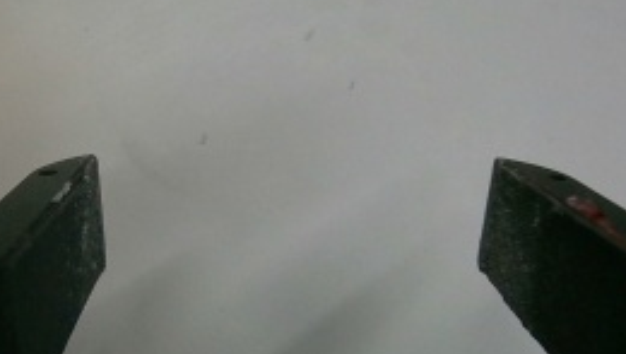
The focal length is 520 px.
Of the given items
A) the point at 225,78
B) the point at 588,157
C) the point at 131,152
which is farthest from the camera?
the point at 588,157

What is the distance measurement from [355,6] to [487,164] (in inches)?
2.70

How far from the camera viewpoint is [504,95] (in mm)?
179

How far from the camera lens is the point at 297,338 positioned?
0.394 ft

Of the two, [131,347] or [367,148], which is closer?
[131,347]

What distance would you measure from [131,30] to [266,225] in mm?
72

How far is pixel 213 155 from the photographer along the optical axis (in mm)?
136

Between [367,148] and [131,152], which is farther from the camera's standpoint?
[367,148]

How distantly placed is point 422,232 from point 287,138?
4.4cm

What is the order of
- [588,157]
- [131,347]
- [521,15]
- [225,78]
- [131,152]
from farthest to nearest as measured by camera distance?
1. [521,15]
2. [588,157]
3. [225,78]
4. [131,152]
5. [131,347]

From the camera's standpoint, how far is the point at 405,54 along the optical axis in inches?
6.92

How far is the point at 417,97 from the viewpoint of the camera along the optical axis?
0.168m

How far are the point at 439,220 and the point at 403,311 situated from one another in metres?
0.029

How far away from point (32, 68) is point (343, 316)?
104mm

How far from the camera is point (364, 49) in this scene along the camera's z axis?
172 millimetres

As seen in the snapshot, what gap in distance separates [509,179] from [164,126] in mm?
85

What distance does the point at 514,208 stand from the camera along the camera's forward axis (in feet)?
0.304

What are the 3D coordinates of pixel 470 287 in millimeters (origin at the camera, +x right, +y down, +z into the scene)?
(39, 28, 140)

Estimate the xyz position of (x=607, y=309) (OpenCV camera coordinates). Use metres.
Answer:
(0.039, 0.018, 0.076)

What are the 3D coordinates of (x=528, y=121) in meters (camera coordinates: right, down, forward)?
(0.068, -0.018, 0.176)

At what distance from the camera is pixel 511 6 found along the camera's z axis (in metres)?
0.205

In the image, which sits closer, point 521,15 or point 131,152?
point 131,152

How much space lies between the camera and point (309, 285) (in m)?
0.127
